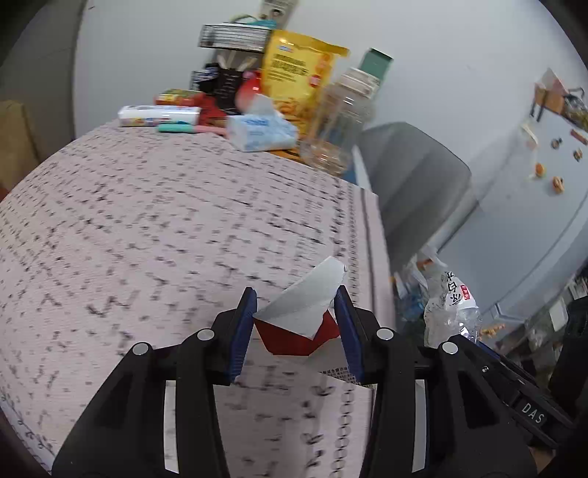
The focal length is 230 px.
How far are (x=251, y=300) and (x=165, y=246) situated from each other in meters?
0.16

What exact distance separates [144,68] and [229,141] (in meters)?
0.90

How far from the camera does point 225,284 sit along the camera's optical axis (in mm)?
214

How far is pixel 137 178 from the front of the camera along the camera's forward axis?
0.901ft

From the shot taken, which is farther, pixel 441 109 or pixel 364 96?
pixel 441 109

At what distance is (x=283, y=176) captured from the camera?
1.293ft

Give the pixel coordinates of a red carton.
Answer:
(294, 340)

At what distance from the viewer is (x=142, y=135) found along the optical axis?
1.192 ft

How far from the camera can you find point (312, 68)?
0.47 metres

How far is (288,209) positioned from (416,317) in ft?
2.86

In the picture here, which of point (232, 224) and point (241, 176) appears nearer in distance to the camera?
point (232, 224)

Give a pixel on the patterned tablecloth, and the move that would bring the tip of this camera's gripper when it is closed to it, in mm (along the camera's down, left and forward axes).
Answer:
(147, 239), offset (-30, 163, 85)

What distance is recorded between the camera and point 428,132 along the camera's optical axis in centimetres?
73.6

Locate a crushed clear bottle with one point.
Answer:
(450, 313)

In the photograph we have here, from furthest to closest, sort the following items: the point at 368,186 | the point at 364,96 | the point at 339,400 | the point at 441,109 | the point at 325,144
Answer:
the point at 441,109, the point at 368,186, the point at 325,144, the point at 364,96, the point at 339,400

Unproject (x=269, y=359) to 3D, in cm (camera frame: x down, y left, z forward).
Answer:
(10.8, 2.1, 17.5)

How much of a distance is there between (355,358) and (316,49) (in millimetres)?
625

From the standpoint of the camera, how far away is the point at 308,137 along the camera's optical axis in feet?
1.43

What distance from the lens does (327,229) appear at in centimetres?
32.6

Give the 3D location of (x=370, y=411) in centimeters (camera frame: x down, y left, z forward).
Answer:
(16.8, -7.3, 15.7)
